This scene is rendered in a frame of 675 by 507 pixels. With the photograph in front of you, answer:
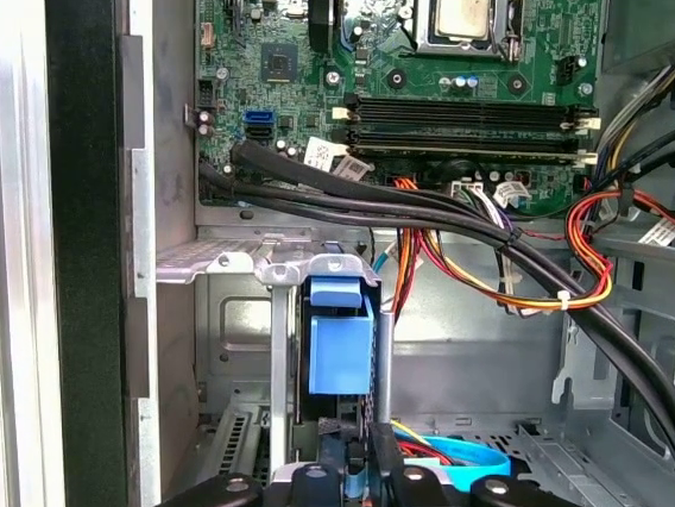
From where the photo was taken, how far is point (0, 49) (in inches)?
11.20

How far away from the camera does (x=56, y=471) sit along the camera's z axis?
31.9cm

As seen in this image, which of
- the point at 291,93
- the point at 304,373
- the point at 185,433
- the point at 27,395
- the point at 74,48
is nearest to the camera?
the point at 74,48

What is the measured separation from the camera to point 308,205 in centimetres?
22.3

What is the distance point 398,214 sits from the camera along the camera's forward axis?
8.96 inches

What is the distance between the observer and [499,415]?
0.334 meters

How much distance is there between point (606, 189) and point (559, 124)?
0.050 m

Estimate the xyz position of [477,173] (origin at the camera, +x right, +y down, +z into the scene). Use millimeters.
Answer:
(82, -47, 278)

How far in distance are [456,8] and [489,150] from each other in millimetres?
87

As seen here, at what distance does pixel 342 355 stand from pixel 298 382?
0.062ft

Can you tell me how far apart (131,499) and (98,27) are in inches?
5.51

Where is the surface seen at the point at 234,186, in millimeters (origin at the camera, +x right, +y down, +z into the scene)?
(-52, -34, 236)

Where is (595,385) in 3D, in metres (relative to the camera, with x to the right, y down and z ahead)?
(0.149, 0.076, 0.271)

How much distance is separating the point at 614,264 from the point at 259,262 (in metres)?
0.221

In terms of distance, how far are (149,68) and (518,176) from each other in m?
0.227

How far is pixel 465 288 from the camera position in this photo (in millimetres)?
322

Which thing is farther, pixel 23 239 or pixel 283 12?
pixel 23 239

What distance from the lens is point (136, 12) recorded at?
13.3 centimetres

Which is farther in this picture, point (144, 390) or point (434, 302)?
point (434, 302)

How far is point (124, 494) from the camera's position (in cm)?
14.2

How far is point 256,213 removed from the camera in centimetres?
29.9

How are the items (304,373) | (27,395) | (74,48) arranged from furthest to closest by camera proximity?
(27,395)
(304,373)
(74,48)

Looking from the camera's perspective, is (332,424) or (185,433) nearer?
(332,424)
